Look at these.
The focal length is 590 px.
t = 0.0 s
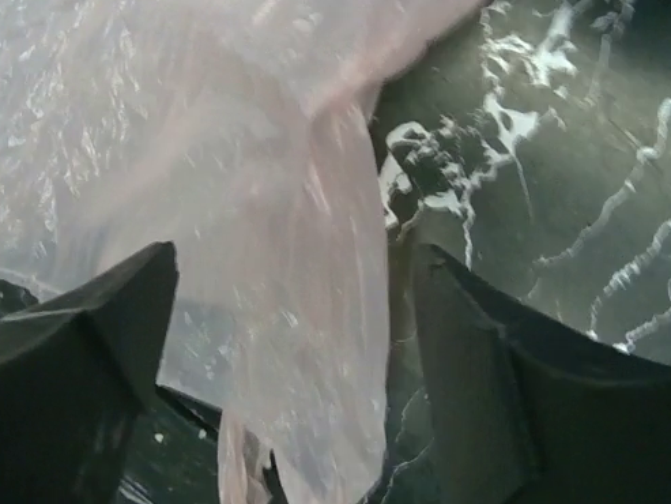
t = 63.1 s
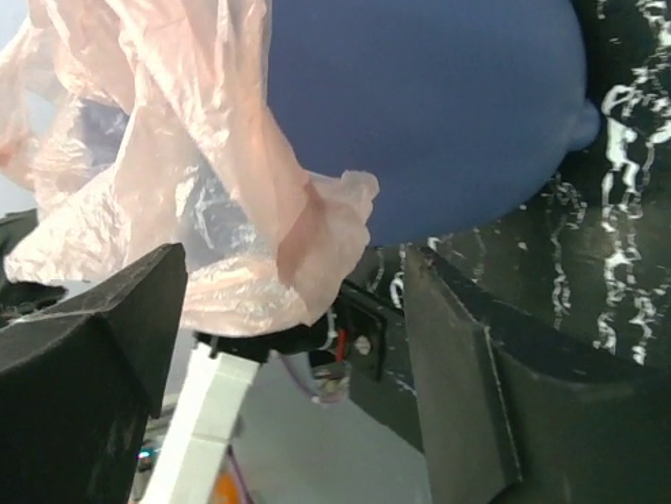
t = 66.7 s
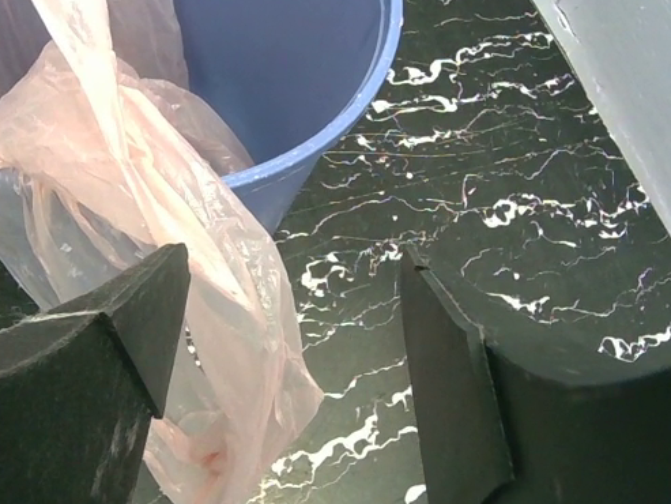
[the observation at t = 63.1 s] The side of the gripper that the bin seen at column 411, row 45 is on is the right.
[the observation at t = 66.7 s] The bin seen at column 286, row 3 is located 10.5 inches from the end effector's fingertips.
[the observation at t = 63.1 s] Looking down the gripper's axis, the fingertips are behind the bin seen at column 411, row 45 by 5.6 inches.
